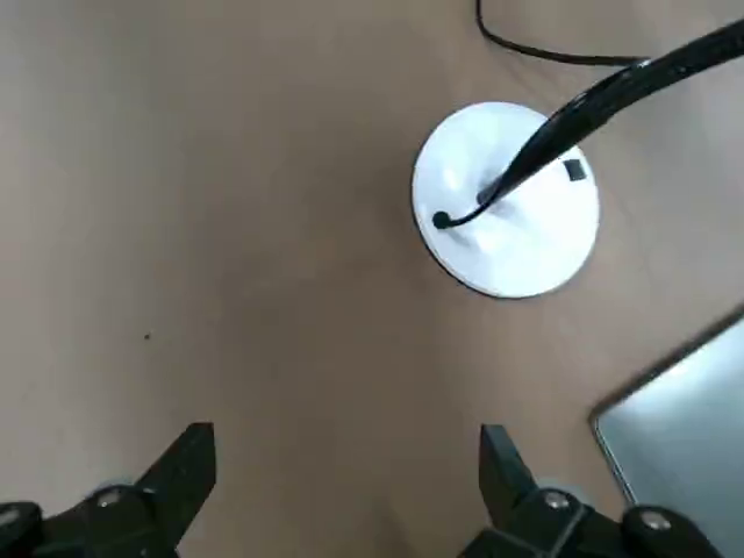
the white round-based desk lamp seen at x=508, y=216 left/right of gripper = right
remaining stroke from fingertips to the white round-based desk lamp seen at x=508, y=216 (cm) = 17
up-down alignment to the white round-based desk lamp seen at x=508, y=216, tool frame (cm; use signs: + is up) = 8
